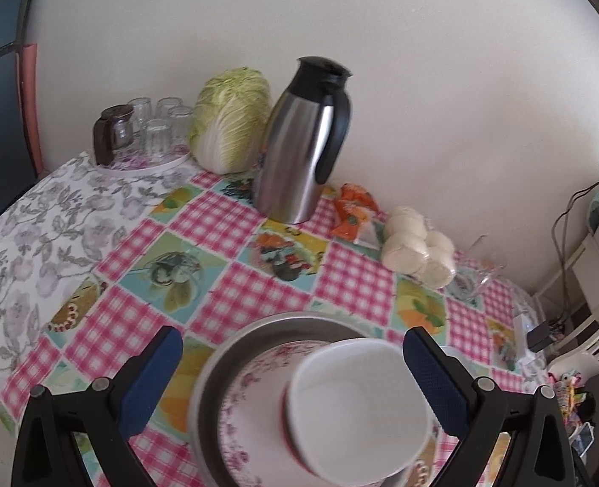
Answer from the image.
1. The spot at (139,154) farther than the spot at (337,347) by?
273mm.
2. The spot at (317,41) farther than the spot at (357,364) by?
206mm.
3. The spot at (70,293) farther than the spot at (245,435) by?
64mm.
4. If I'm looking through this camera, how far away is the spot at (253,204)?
466mm.
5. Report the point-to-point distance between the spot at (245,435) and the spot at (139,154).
540mm.
